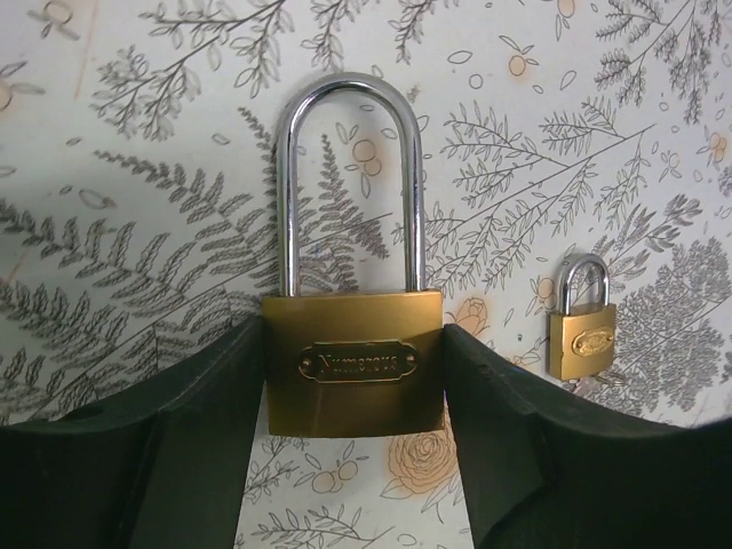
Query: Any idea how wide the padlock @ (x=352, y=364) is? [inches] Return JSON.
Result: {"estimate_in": 1.8}
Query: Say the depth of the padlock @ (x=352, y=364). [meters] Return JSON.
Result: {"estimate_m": 0.138}
